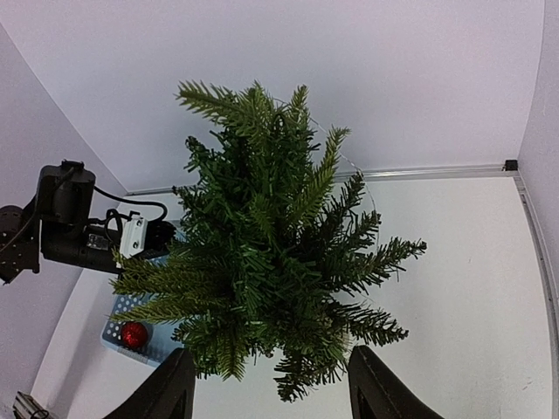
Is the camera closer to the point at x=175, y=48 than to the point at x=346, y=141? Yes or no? Yes.
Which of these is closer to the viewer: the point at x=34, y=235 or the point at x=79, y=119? The point at x=34, y=235.
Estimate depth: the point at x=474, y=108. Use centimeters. About 47.0 cm.
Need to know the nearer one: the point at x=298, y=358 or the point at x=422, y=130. The point at x=298, y=358.
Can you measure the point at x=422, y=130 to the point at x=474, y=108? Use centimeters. About 12.1 cm.
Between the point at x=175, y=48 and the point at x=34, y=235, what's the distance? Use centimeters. About 43.9 cm.
